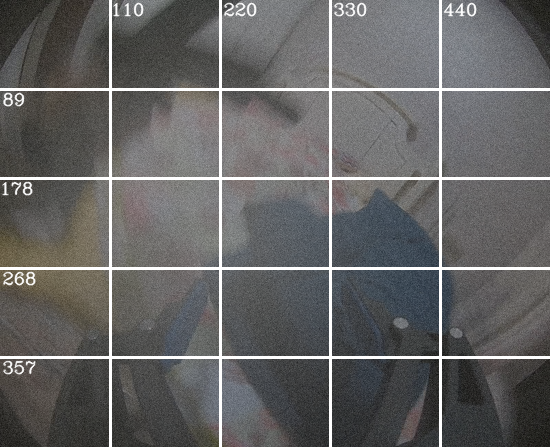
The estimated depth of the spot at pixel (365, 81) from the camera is 1081 mm.
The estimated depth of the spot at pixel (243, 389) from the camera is 136 mm.
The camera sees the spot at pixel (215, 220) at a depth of 291 mm.
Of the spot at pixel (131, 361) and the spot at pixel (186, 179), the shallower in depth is the spot at pixel (131, 361).
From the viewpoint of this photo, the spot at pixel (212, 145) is 376 mm away.
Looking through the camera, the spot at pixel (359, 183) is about 1094 mm away.
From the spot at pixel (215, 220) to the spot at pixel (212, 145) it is 173 mm.
